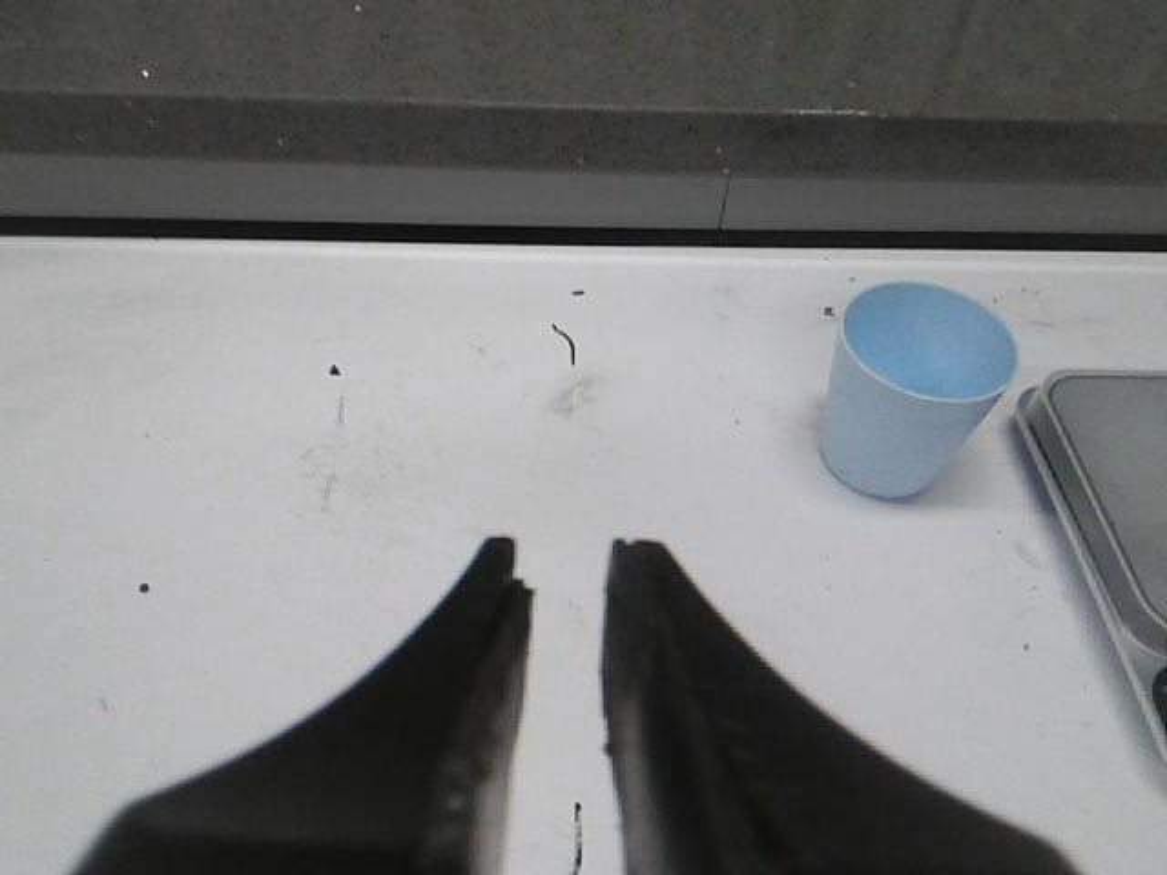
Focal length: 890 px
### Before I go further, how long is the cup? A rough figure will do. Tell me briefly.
Around 4 inches long.

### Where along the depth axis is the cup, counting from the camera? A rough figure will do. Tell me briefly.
Roughly 17 inches from the viewpoint.

